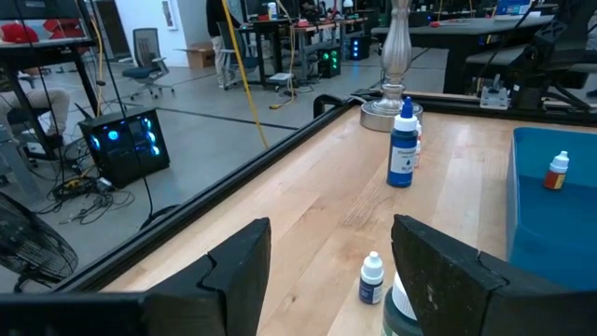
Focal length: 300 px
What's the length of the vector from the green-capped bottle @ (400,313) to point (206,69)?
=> 4.86 m
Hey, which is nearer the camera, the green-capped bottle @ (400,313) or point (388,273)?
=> the green-capped bottle @ (400,313)
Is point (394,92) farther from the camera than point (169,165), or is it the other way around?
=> point (169,165)
